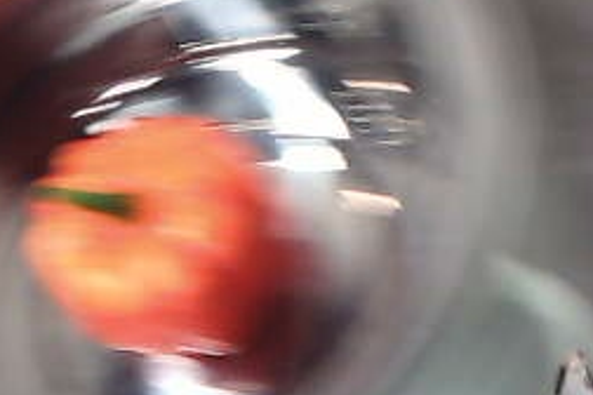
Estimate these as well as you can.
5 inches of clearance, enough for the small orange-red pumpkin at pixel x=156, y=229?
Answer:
Yes.
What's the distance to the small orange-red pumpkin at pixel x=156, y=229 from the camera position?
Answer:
About 315 millimetres.
